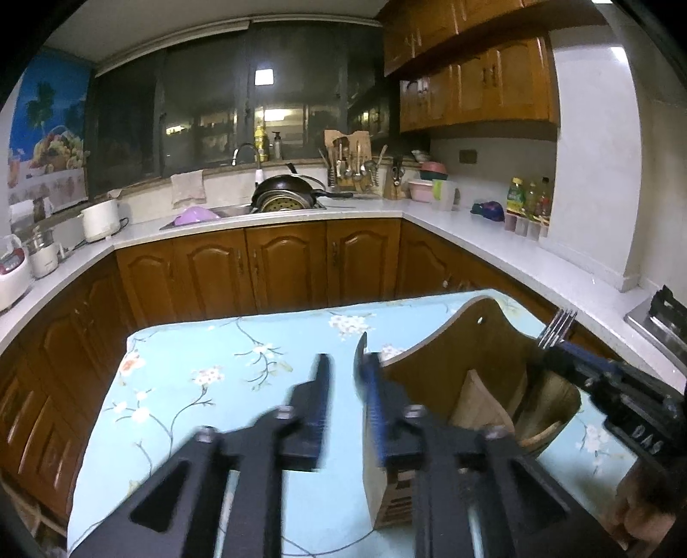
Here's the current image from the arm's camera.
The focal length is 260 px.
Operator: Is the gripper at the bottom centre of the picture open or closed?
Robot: It is open, with a gap between its two black fingers.
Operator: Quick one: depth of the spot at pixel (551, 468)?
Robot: 7.7 inches.
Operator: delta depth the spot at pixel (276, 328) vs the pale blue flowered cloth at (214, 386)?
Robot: 5.0 inches.
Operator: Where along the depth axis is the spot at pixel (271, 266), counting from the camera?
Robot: 41.3 inches.
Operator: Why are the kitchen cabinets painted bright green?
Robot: They aren't green; the cabinets are brown wood.
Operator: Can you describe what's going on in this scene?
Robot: This is a kitchen with a light countertop running around the room, a sink area under dark windows, and cupboards above and below. In the foreground, a wooden holder stands on a table covered with a flower-patterned cloth, and a metal fork is at its right side near a black device. Two black gripper fingers reach in from the bottom of the view.
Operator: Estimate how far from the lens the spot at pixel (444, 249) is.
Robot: 35.5 inches.
